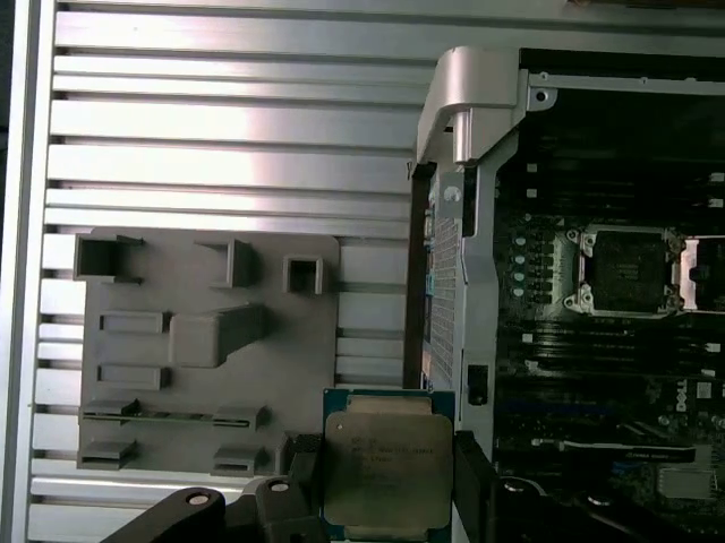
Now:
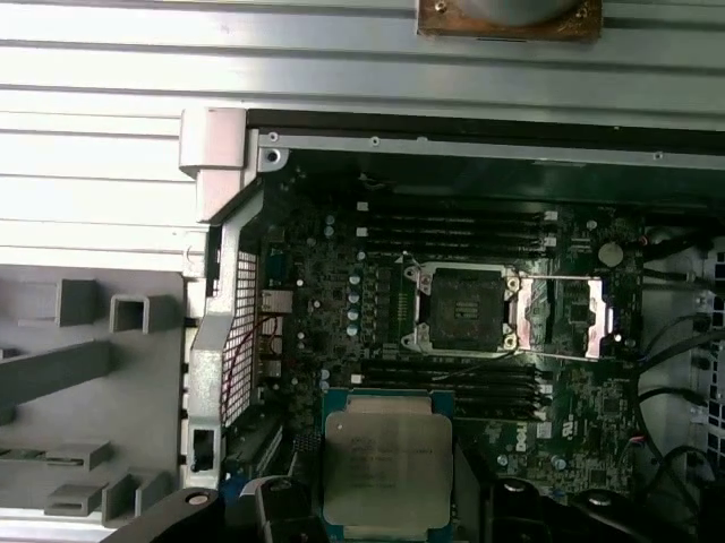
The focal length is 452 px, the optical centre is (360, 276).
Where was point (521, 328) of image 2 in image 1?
[685, 289]
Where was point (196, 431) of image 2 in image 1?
[470, 366]
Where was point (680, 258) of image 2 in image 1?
out of view
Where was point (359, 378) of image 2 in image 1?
[531, 337]
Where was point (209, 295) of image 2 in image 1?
[465, 238]
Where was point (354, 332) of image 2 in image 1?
[520, 293]
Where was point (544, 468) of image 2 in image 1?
[704, 428]
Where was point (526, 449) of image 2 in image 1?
[686, 409]
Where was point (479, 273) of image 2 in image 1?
[640, 235]
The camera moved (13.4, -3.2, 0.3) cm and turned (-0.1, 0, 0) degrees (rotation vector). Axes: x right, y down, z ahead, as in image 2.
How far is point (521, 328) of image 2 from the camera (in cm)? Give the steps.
In image 1: (685, 289)
Lens distortion: small
Without the rotation = (685, 289) rotated by (0.1, 0, 0) degrees = (685, 288)
Parallax in x = 685 − 521 = 164 px
Pixels from centre = 685 − 360 = 325 px
Depth = (focal length × move right − pixels from centre × move ahead) ÷ parallax = (452 × 13.4 − 325 × 0.3) ÷ 164 = (6056.8 − 97.5) ÷ 164 = 5959.3 ÷ 164 = 36.3 cm
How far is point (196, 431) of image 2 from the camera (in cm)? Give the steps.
In image 1: (470, 366)
Lens distortion: small
Without the rotation = (470, 366) rotated by (0.1, 0, 0) degrees = (470, 365)
Parallax in x = 470 − 196 = 274 px
Pixels from centre = 470 − 360 = 110 px
Depth = (focal length × move right − pixels from centre × move ahead) ÷ parallax = (452 × 13.4 − 110 × 0.3) ÷ 274 = (6056.8 − 33) ÷ 274 = 6023.8 ÷ 274 = 22.0 cm
